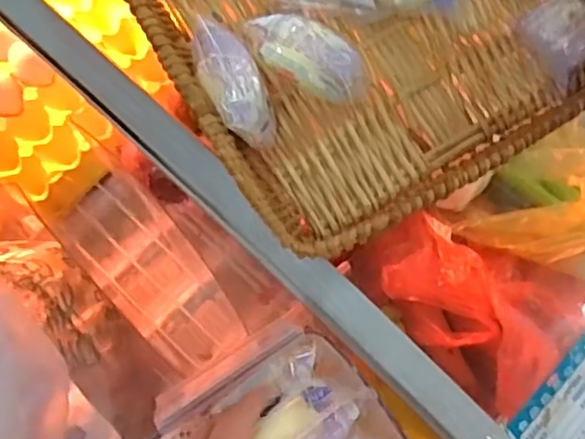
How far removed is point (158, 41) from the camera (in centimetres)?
46.8

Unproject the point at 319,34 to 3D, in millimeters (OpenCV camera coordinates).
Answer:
(19, -130, 472)

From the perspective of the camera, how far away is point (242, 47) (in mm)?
462

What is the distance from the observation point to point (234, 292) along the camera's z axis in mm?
785

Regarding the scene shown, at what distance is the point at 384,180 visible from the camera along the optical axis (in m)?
0.507

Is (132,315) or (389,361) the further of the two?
(132,315)

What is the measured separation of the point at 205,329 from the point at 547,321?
14.56 inches

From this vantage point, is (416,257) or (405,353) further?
(416,257)

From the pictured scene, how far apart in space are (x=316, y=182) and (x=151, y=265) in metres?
0.357

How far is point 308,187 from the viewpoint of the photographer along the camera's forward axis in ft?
1.655

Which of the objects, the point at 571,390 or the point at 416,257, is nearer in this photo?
the point at 571,390

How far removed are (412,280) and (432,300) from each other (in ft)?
0.093

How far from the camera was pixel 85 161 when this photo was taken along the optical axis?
789 mm

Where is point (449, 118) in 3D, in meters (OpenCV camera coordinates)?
(0.123, -0.080, 0.524)

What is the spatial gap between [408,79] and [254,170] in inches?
5.79

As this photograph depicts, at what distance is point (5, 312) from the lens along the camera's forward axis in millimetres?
450

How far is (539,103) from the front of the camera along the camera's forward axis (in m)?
0.524

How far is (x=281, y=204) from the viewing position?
1.628ft

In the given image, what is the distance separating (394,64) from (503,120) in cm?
9.7

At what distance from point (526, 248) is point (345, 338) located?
0.278 metres

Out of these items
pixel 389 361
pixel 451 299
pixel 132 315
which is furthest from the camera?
pixel 132 315

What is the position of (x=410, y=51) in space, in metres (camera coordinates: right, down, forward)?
(0.095, -0.135, 0.538)

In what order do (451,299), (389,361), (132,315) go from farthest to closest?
(132,315)
(451,299)
(389,361)
